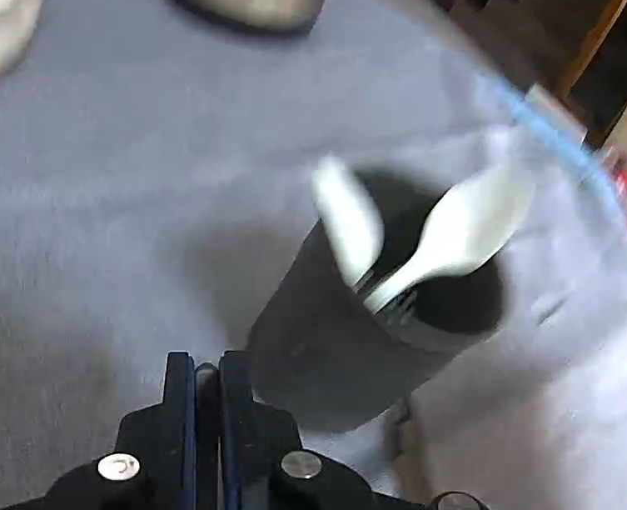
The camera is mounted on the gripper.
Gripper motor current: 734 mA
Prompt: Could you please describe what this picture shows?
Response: The picture shows a dark grey cup containing white utensils, including a spoon, on a grey cloth, with the black jaws of a gripper visible at the lower edge.

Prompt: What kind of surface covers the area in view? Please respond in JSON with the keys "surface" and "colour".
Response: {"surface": "cloth", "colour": "grey"}

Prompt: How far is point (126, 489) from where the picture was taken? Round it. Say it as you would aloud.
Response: Seven centimetres.

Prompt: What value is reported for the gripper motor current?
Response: The reported gripper motor current is 734 mA.

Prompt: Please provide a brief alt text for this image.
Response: A robot gripper is positioned near a dark grey cup holding pale plastic utensils.

